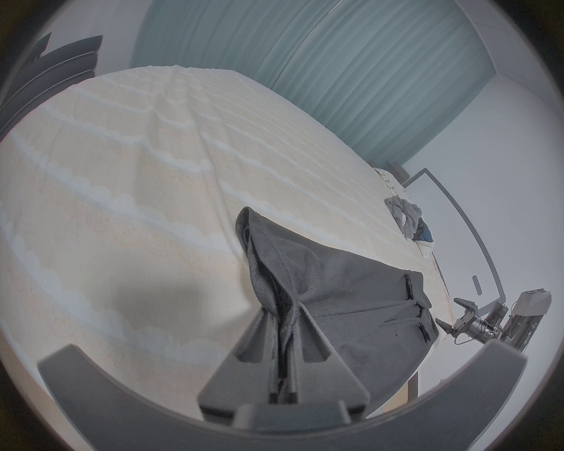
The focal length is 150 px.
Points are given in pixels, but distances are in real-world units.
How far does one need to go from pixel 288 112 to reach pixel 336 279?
0.687 m

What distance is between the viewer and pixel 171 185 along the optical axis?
12.1cm

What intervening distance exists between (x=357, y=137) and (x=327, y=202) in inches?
59.44

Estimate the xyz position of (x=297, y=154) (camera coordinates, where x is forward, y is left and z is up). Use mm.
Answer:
(324, -37, 162)

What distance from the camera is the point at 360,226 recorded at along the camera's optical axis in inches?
12.08

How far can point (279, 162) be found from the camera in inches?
10.02

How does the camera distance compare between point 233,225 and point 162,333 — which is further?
point 233,225

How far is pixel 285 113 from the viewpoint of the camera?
527 mm

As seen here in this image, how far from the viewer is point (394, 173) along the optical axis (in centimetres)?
147.3

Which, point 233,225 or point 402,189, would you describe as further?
point 402,189

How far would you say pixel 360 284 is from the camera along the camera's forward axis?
18.4cm

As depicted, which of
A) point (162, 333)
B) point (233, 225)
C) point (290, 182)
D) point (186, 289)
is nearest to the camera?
point (162, 333)

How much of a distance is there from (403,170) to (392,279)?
5.964ft

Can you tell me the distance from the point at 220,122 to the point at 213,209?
0.192 meters

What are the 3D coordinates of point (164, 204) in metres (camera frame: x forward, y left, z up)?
(0.109, 0.099, 0.019)

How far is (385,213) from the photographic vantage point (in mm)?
539

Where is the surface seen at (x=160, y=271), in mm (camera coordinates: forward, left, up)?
(85, 83, -31)

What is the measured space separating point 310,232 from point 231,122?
0.823 ft

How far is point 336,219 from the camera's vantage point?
260 mm

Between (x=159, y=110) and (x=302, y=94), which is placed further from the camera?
(x=302, y=94)

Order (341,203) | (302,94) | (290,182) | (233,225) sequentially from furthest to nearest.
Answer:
(302,94) > (341,203) > (290,182) > (233,225)

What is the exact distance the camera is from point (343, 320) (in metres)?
0.132

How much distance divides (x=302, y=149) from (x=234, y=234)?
1.068 ft
